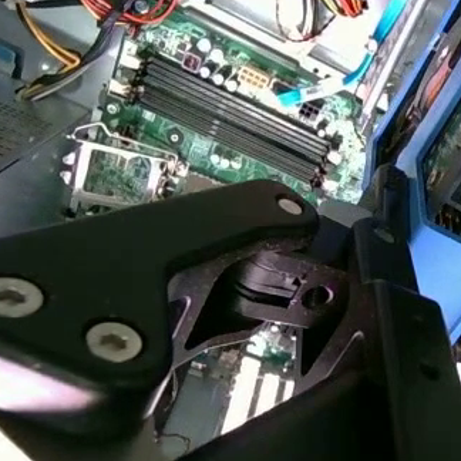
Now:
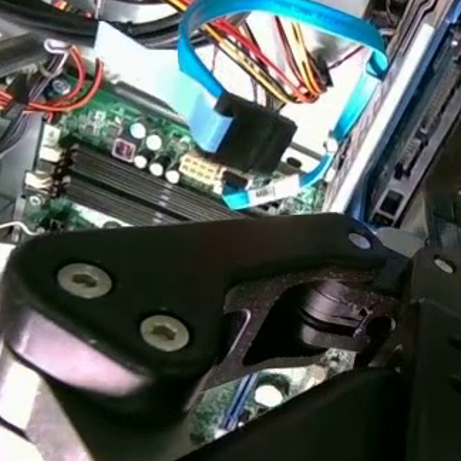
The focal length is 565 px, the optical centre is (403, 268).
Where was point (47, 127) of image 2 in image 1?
[127, 43]
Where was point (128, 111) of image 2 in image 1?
[195, 30]
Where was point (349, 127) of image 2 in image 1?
[386, 30]
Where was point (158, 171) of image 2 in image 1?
[219, 81]
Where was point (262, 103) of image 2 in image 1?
[309, 21]
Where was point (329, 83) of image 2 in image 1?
[364, 5]
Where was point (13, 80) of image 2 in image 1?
out of view
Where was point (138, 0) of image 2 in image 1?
out of view
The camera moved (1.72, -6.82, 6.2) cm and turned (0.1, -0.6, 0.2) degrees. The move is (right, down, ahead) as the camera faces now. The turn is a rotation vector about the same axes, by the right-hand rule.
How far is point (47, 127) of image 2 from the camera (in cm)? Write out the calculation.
In image 1: (127, 43)
Lens distortion: too large to triangulate
Estimated depth ≈ 30.2 cm
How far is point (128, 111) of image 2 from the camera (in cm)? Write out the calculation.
In image 1: (195, 30)
Lens distortion: small
Without the rotation = (195, 30) rotated by (-0.1, 0.6, -0.2) degrees = (201, 33)
Disparity in y = 33 - 111 = -78 px
Pixels from centre = 33 - 268 = -235 px
Depth = (focal length · move down - pixels from centre · move ahead) / disparity = (565 · (-6.82) - (-235) · 6.2) / (-78) = (-3853.3 - (-1457)) / (-78) = -2396.3 / (-78) = 30.7 cm
